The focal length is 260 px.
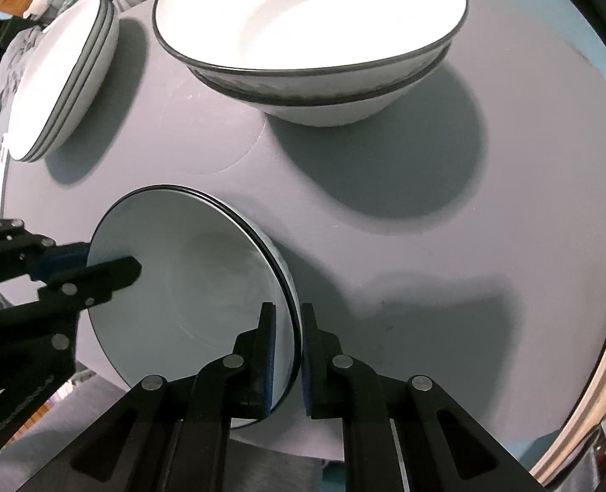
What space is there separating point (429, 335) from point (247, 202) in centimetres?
14.1

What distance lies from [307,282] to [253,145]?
0.087 meters

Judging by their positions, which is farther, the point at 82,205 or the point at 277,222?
the point at 82,205

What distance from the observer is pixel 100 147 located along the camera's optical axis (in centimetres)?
16.1

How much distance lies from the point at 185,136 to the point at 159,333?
13.1cm

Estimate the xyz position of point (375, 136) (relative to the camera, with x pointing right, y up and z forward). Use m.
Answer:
(0.042, 0.062, 0.134)

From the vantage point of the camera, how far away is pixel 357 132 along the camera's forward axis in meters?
0.135

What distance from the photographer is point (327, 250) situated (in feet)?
0.483

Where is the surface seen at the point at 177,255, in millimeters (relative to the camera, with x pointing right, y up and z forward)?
(-75, -6, 144)

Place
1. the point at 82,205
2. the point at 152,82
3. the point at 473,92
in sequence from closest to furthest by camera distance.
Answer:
1. the point at 473,92
2. the point at 152,82
3. the point at 82,205

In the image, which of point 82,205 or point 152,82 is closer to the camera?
point 152,82

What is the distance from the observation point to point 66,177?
172 mm

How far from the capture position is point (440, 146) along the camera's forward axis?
129 millimetres

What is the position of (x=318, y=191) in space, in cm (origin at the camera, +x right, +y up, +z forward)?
(0.9, 3.0, 14.3)

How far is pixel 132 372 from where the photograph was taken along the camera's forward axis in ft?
0.386

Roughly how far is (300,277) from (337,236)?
32 millimetres

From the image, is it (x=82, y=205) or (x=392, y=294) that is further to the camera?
(x=82, y=205)

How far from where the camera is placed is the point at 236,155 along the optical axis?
0.481 feet

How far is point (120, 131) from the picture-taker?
0.512 feet

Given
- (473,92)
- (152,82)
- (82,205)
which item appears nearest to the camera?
(473,92)

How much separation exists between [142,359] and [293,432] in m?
0.128

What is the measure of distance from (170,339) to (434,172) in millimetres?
191

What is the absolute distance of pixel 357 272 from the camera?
14.6 centimetres
